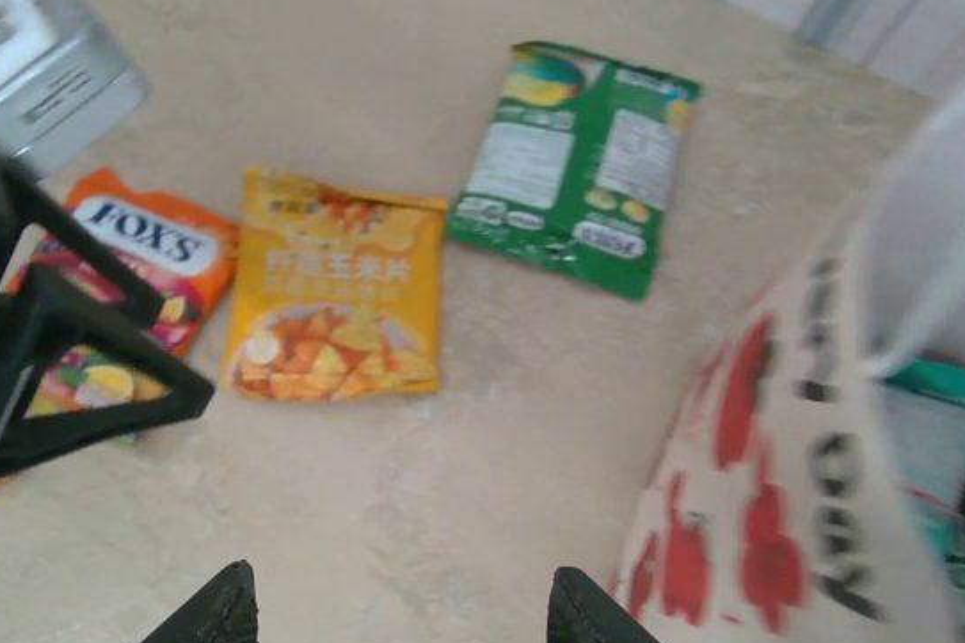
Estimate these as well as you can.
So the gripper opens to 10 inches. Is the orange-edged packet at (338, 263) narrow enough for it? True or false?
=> True
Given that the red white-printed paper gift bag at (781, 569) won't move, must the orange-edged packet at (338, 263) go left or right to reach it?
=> right
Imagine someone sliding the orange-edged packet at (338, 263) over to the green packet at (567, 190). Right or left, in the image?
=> right
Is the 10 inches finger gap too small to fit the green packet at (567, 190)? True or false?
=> False
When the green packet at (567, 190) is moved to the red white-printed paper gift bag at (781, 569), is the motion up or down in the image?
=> down
